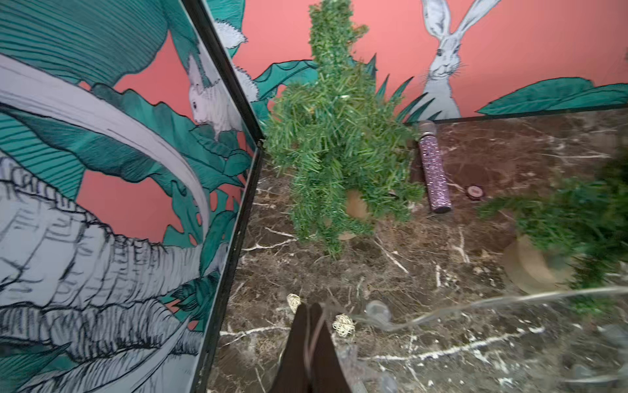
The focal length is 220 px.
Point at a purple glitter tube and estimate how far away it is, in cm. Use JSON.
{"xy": [428, 142], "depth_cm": 53.7}
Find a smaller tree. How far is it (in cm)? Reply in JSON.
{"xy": [337, 138], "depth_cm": 27.2}
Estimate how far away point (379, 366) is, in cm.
36.5
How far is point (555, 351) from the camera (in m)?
0.334
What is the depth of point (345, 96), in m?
0.247
